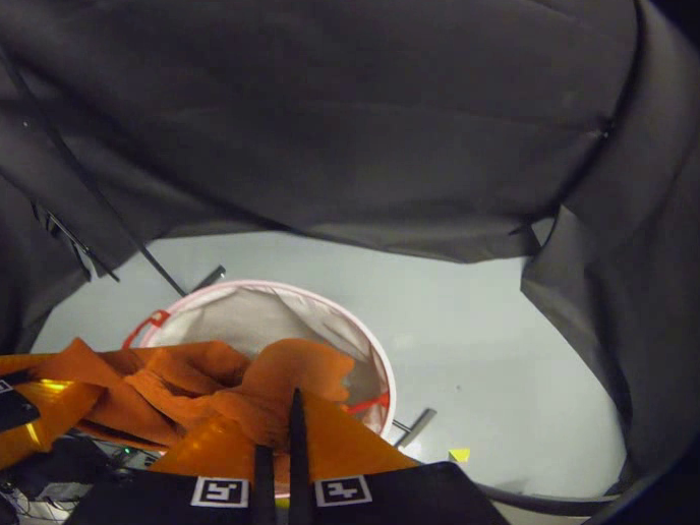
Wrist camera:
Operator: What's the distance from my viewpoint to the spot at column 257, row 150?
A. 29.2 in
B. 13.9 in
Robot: A. 29.2 in
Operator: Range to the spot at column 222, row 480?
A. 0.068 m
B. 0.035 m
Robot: A. 0.068 m
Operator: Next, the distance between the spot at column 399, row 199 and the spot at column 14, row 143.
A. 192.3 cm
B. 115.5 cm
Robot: B. 115.5 cm
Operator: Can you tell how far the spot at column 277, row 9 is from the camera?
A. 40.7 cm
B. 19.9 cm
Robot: A. 40.7 cm
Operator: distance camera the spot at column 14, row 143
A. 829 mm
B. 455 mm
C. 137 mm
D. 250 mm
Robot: B. 455 mm
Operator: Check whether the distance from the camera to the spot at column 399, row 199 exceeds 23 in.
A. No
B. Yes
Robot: B. Yes
